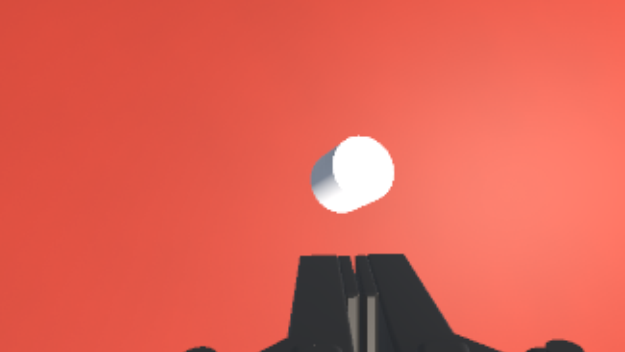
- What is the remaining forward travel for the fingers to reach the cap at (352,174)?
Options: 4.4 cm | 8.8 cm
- 8.8 cm
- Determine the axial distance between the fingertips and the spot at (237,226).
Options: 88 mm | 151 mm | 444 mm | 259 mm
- 88 mm
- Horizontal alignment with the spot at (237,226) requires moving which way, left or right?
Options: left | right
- left
